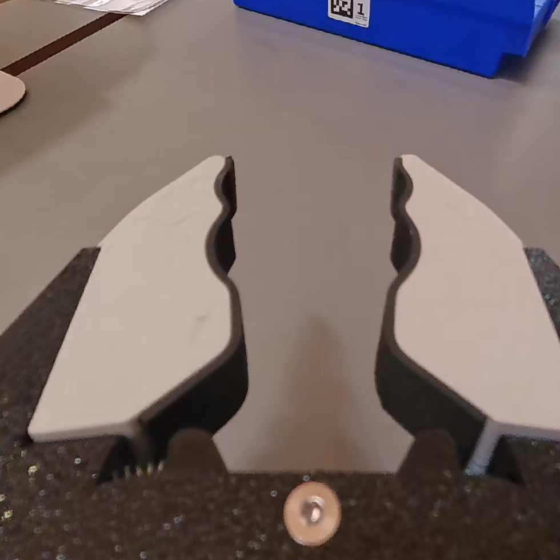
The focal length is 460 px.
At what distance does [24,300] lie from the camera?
0.799 ft

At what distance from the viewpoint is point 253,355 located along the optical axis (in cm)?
21.9

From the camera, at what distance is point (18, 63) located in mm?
378

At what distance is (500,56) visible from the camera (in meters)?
0.312

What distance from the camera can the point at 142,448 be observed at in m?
0.070

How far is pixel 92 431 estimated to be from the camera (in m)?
0.068

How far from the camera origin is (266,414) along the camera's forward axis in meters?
0.204
